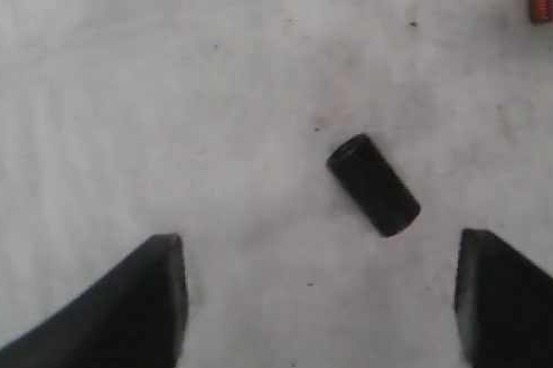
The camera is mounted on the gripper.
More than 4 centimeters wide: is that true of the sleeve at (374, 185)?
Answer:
No
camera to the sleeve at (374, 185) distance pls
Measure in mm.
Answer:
Roughly 188 millimeters
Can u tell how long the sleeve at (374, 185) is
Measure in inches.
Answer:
Roughly 1.4 inches
